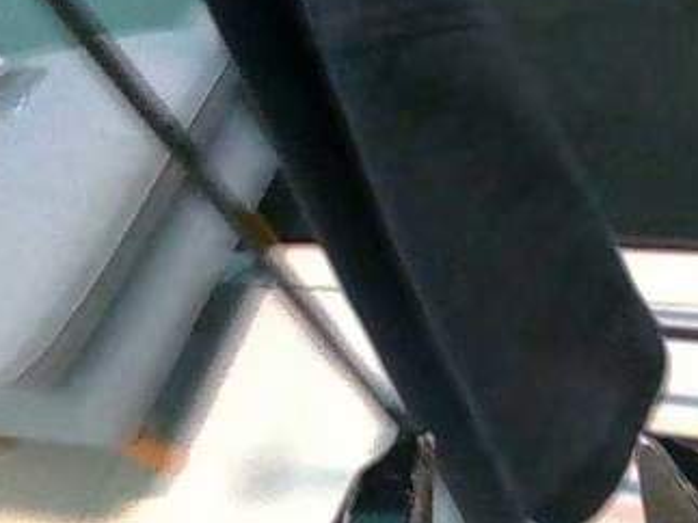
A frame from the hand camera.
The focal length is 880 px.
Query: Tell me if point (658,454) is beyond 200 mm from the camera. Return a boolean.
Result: false
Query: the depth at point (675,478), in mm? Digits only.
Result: 90
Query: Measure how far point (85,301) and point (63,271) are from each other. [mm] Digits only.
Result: 38
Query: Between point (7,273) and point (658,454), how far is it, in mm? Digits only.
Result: 917
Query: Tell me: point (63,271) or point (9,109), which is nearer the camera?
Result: point (63,271)
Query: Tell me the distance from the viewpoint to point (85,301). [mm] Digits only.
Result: 939
